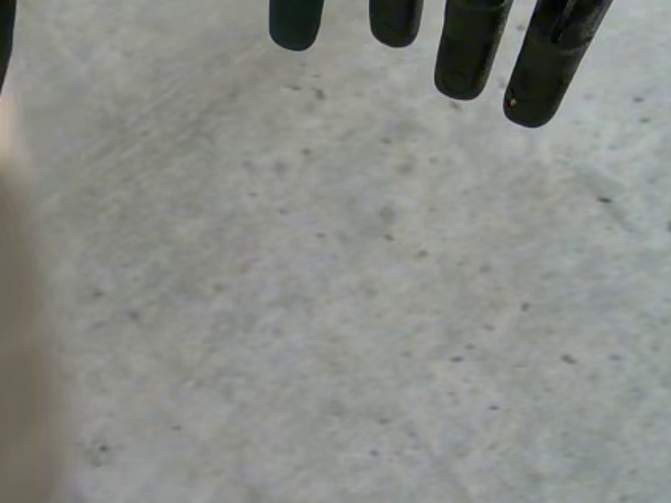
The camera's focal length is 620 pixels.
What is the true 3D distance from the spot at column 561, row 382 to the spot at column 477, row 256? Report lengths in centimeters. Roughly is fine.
approximately 13 cm

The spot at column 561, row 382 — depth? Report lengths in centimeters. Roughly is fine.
approximately 55 cm

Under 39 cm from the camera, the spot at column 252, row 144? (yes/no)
no

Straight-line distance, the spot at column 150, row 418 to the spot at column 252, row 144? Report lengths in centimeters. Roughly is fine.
approximately 26 cm

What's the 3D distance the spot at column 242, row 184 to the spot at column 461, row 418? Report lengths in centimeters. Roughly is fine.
approximately 28 cm

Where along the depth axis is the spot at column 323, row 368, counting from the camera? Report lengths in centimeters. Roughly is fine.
approximately 54 cm

